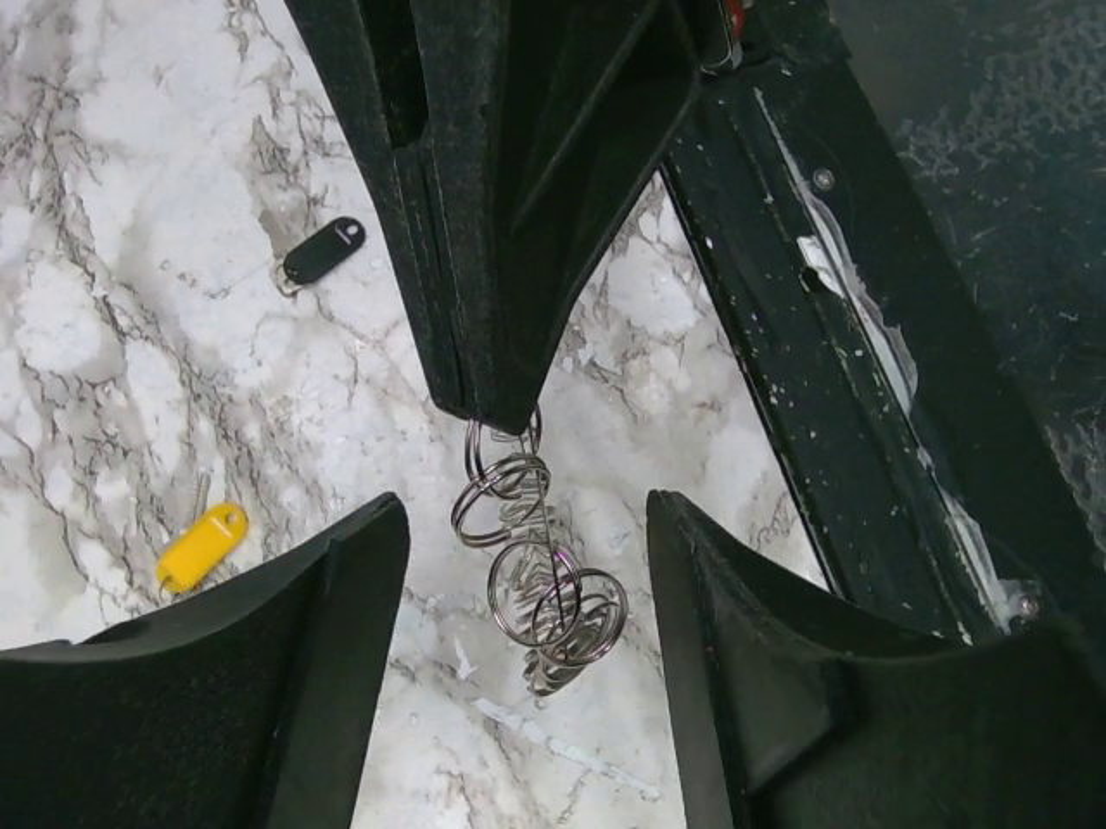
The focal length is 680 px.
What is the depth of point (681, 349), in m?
0.351
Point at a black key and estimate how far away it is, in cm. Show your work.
Pixel: (325, 253)
Edge pixels: (278, 285), (359, 223)
Span in pixels = √((359 - 278)² + (285 - 223)²) = 102 px
Real span ≈ 5.4 cm
Depth = focal length · real span / span in pixels = 680 · 5.4 / 102 = 36.0 cm
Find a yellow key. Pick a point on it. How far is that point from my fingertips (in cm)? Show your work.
Where the fingertips would meet: pixel (526, 508), depth ≈ 14.9 cm
Yellow key: pixel (203, 544), depth ≈ 32.1 cm
Forward = object depth - fingertip depth = 32.1 - 14.9 = 17.2 cm
Right of the fingertips ≈ -16.3 cm
Down from the fingertips ≈ 3.9 cm
Distance = √(forward² + right² + down²) = √(17.2² + (-16.3)² + 3.9²) = 24.0 cm
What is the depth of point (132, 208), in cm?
37.0
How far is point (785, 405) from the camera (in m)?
0.345
